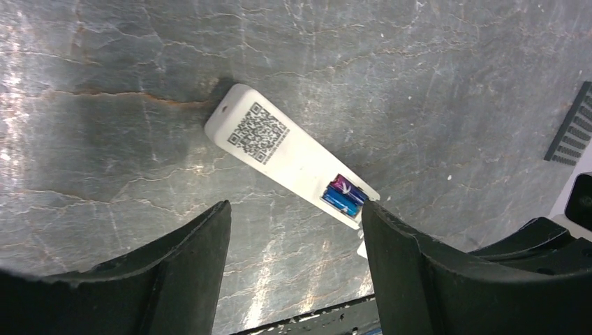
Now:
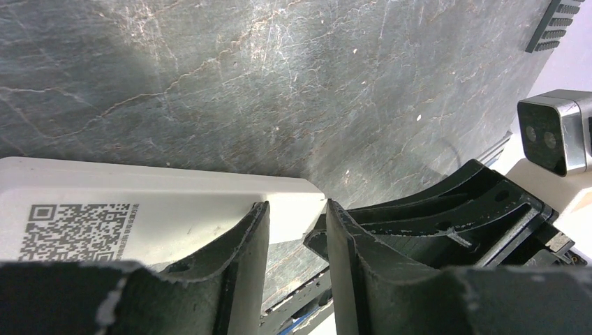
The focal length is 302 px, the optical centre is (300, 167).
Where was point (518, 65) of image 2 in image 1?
[538, 171]
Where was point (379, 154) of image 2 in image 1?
[415, 196]
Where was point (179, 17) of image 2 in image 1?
[324, 38]
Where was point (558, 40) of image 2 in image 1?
[573, 159]
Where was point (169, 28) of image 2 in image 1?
[319, 42]
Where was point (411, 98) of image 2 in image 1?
[444, 155]
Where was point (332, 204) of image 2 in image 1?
moved
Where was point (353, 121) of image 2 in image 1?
[400, 153]
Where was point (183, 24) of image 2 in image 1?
[325, 43]
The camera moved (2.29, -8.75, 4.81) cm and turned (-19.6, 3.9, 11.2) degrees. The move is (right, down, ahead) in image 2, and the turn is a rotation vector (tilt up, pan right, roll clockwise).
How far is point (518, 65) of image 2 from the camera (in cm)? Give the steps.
Same point in image 1: (538, 171)
Lens distortion: small
With the camera's turn undone = (538, 171) rotated by (19.6, -3.9, -11.2) degrees = (510, 20)
Disparity in y = 20 - 65 = -45 px
Pixels from centre = 20 - 167 = -147 px
Depth = (focal length · move down - pixels from centre · move ahead) / disparity = (302 · (-8.75) - (-147) · 4.81) / (-45) = (-2642.5 - (-707.07)) / (-45) = -1935.43 / (-45) = 43.0 cm
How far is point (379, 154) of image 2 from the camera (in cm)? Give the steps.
Same point in image 1: (415, 196)
Lens distortion: small
With the camera's turn undone = (415, 196) rotated by (19.6, -3.9, -11.2) degrees = (389, 71)
Disparity in y = 71 - 154 = -83 px
Pixels from centre = 71 - 167 = -96 px
Depth = (focal length · move down - pixels from centre · move ahead) / disparity = (302 · (-8.75) - (-96) · 4.81) / (-83) = (-2642.5 - (-461.76)) / (-83) = -2180.74 / (-83) = 26.3 cm
